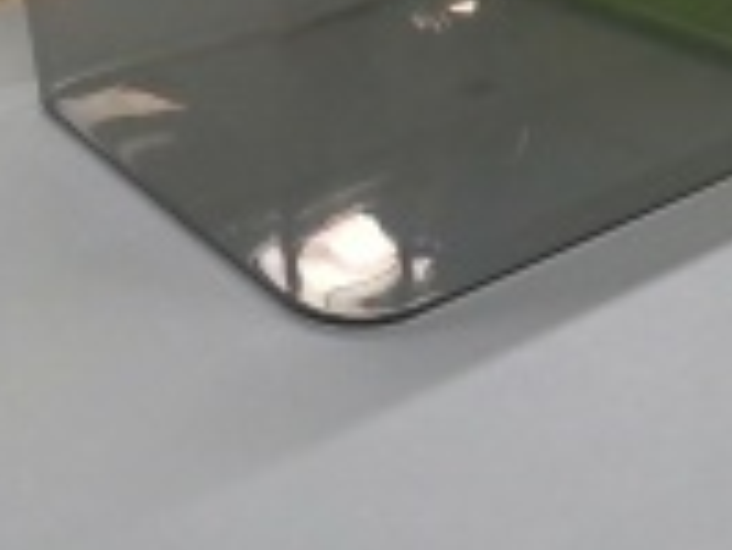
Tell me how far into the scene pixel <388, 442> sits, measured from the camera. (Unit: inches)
9.0 in.
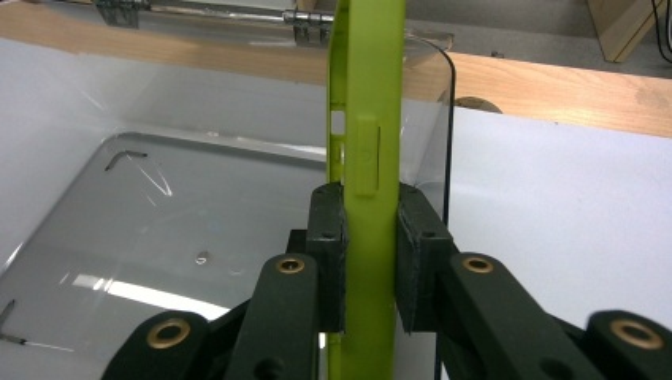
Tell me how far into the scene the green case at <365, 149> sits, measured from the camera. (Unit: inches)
2.9 in.
